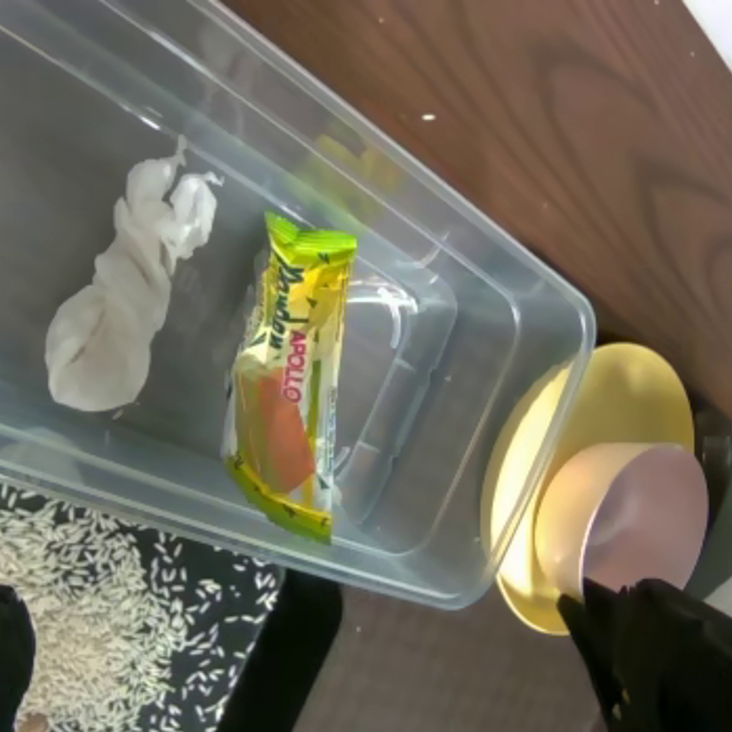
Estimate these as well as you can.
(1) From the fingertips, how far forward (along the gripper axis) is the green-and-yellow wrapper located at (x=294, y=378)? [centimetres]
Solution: 16.4 centimetres
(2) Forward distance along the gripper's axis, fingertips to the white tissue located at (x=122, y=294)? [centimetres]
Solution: 16.5 centimetres
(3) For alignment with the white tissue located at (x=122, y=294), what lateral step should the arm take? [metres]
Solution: 0.070 metres to the left
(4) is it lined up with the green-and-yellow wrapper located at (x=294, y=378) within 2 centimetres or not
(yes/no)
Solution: No
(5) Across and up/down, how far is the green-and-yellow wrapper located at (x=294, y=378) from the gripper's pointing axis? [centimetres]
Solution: 0.8 centimetres to the left; 4.2 centimetres down
